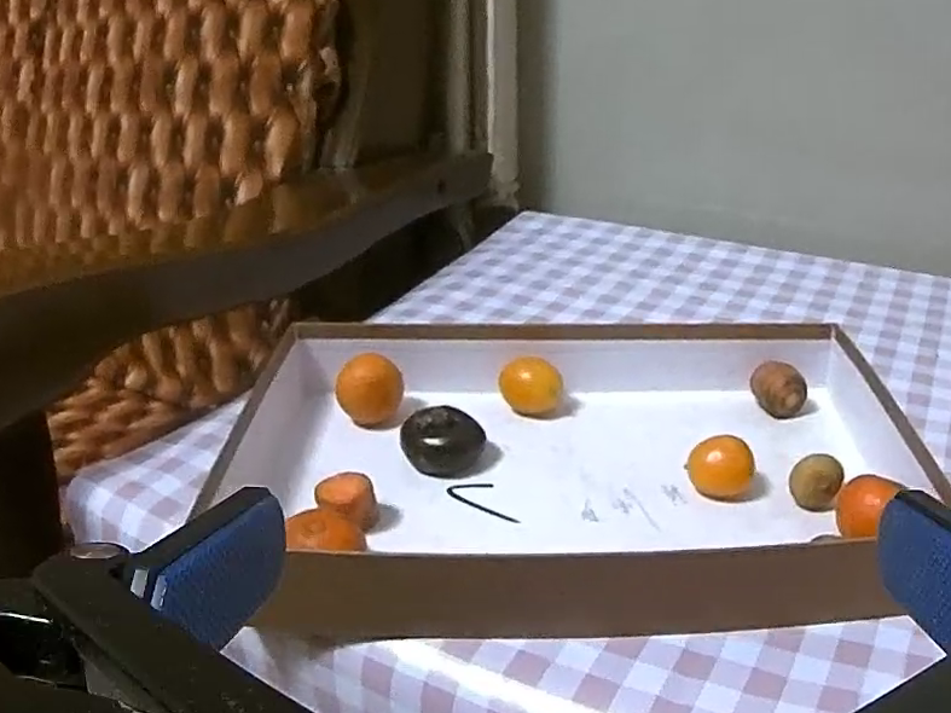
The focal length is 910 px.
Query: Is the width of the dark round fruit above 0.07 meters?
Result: no
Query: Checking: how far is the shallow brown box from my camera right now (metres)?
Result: Maybe 0.339 meters.
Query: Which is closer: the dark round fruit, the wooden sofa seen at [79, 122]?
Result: The dark round fruit is closer.
